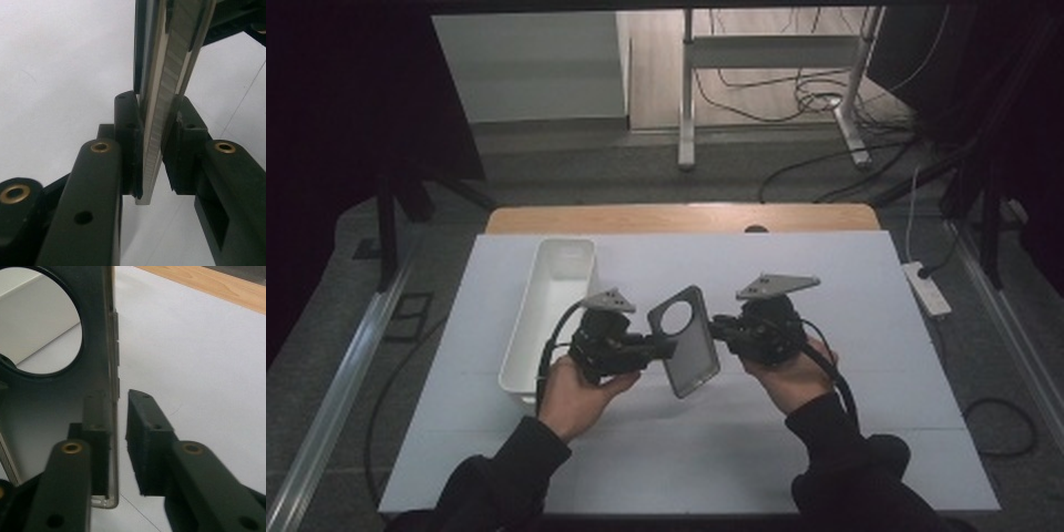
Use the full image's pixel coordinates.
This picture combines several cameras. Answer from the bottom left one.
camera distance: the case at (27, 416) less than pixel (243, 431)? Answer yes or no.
yes
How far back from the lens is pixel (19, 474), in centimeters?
16.3
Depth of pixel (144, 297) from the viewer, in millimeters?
370
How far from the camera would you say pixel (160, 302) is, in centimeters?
36.4
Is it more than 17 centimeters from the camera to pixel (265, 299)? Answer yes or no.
yes
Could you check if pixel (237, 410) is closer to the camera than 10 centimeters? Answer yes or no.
no
